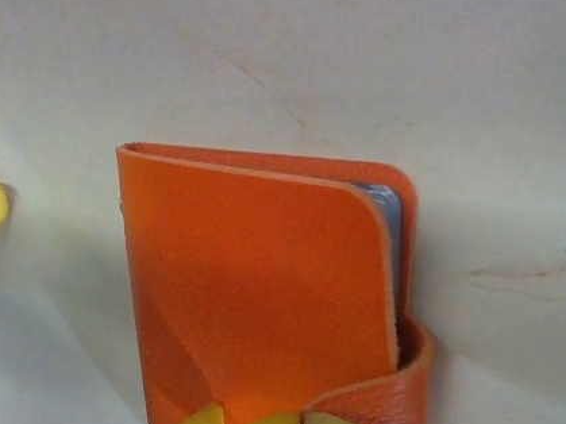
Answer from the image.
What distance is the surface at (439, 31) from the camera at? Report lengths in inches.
3.7 in

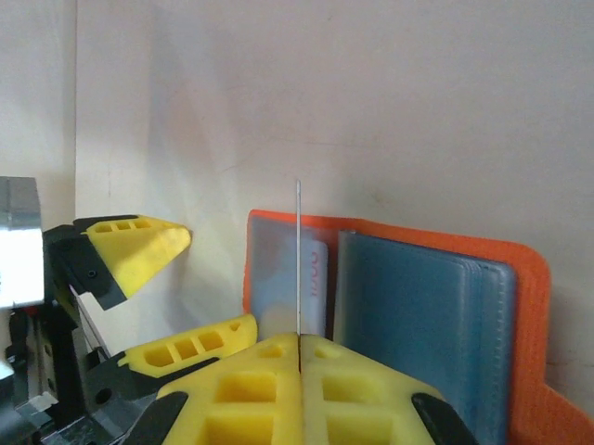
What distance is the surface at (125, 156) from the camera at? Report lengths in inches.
14.7 in

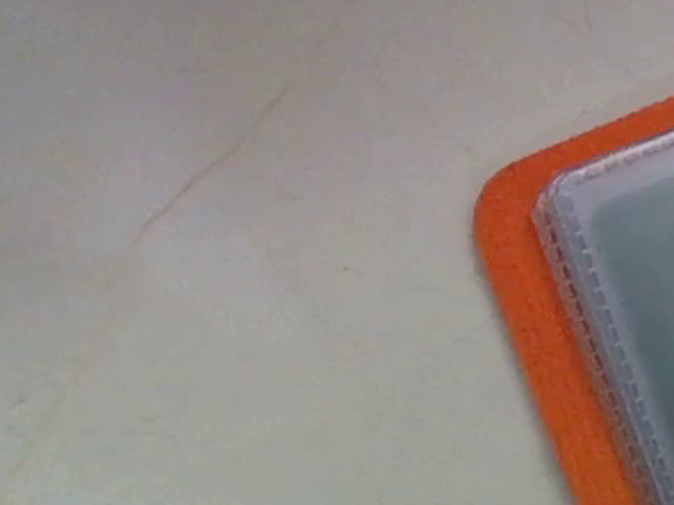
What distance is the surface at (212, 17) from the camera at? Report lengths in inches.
4.3 in

